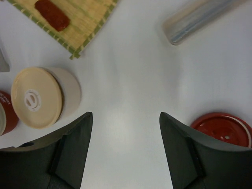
Determine the left-right offset of the translucent oblong case at column 197, row 17 from the fingertips. Don't use digits.
Answer: twelve centimetres right
Camera-to-translucent oblong case at column 197, row 17 range? Don't use digits.
Answer: twenty-six centimetres
